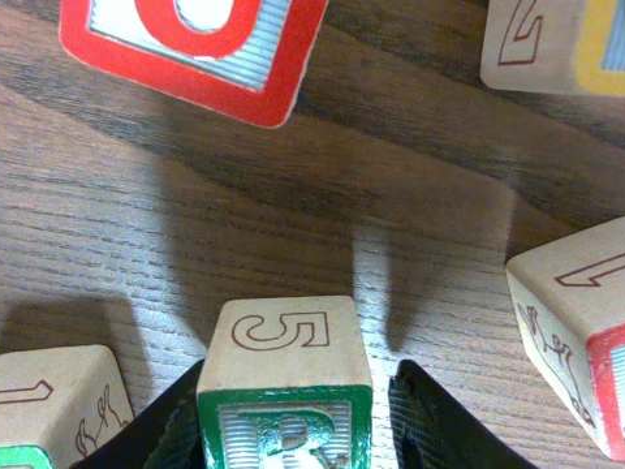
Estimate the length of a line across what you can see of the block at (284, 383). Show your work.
Actual size ≈ 3.0 cm
Opposite edges: (198, 383), (371, 383)
Size in the image = 371 - 198 = 173 px
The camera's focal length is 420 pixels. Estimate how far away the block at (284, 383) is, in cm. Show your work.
Depth = focal length × actual size / size in the image = 420 × 3.0 / 173 = 7.3 cm
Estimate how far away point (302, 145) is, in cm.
8.6
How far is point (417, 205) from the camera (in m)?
0.090
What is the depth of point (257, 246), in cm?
9.4
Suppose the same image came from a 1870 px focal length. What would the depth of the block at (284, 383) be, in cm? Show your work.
Depth = focal length × actual size / size in the image = 1870 × 3.0 / 173 = 32.4 cm
